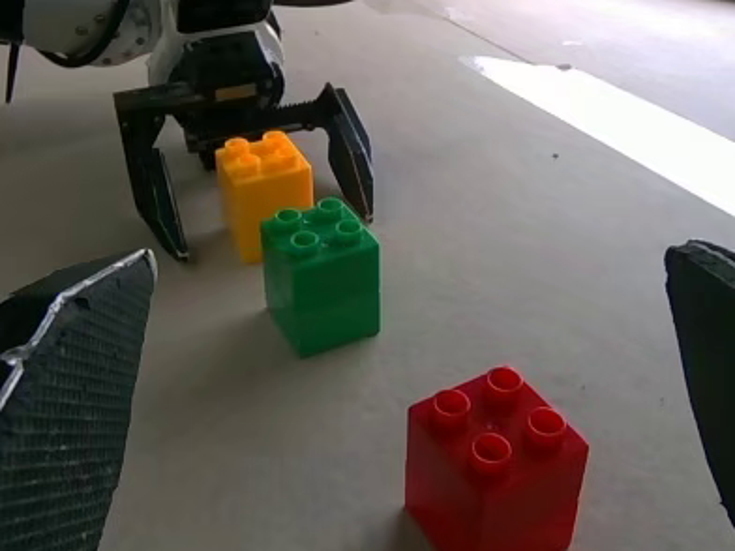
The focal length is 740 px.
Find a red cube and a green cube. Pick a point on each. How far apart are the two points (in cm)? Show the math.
Red cube: pixel (495, 460), depth: about 15.6 cm
Green cube: pixel (319, 252), depth: about 23.5 cm
Offset in the image plane: about 5.5 cm
Depth offset = 23.5 - 15.6 = 7.9 cm
Distance = sqrt(offset in the image plane^2 + depth offset^2) = sqrt(5.5^2 + 7.9^2) = 9.6 cm
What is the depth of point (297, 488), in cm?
19.8
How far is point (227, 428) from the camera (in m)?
0.218
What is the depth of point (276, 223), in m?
0.243
